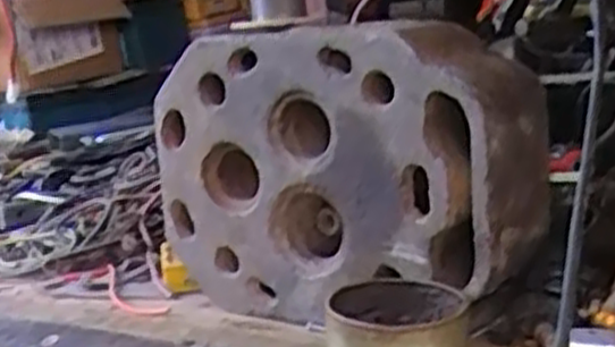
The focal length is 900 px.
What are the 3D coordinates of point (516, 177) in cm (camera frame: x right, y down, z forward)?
(10.3, 0.2, 44.3)

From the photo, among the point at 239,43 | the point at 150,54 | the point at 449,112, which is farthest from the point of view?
the point at 150,54

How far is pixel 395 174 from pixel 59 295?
10.33 inches

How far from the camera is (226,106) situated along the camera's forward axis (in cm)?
49.8

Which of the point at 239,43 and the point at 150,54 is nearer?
the point at 239,43

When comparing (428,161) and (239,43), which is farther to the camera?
(239,43)

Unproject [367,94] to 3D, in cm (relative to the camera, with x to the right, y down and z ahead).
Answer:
(3.0, -3.9, 44.8)

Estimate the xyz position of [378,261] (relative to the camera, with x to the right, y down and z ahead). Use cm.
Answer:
(3.6, 4.5, 46.1)

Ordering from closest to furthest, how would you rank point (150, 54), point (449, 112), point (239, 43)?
point (449, 112) → point (239, 43) → point (150, 54)

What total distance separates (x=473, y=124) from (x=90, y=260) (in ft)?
1.119

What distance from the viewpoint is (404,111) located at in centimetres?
43.0

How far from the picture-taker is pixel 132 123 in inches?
39.82

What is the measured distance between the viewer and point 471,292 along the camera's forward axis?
0.431m

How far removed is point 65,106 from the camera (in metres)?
1.083

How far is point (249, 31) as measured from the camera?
0.492 meters

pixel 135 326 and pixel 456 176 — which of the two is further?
pixel 135 326

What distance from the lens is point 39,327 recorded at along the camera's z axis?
0.536 metres

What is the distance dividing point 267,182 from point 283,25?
0.085m

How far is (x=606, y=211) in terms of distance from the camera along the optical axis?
0.492 meters

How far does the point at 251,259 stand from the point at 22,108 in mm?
626

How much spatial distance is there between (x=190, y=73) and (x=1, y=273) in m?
0.249

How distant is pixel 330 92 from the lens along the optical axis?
1.501ft

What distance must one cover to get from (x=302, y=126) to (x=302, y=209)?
47 millimetres
